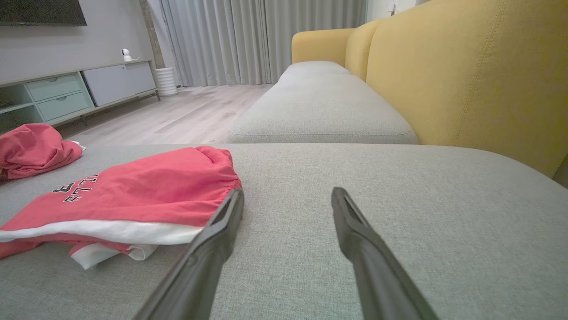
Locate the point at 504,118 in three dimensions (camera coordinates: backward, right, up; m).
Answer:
(-0.460, 0.485, 0.132)

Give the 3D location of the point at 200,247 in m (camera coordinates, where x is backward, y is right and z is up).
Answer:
(-0.074, -0.028, -0.024)

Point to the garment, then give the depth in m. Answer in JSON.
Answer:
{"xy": [147, 187], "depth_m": 0.223}

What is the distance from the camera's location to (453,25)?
19.59 inches

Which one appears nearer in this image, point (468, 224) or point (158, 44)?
point (468, 224)

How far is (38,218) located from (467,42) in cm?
76.5

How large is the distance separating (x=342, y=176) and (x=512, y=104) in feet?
1.500

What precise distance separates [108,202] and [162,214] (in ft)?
0.241

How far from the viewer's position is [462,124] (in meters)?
0.501

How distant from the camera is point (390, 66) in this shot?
3.088 ft

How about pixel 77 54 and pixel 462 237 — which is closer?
pixel 462 237

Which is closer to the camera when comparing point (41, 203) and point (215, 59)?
point (41, 203)

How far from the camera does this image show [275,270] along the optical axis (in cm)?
18.7

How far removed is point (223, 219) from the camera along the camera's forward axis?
0.285ft

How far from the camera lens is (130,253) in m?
0.200

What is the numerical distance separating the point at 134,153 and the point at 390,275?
1.642 feet

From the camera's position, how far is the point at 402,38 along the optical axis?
0.822 metres

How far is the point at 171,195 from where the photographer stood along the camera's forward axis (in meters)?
0.224
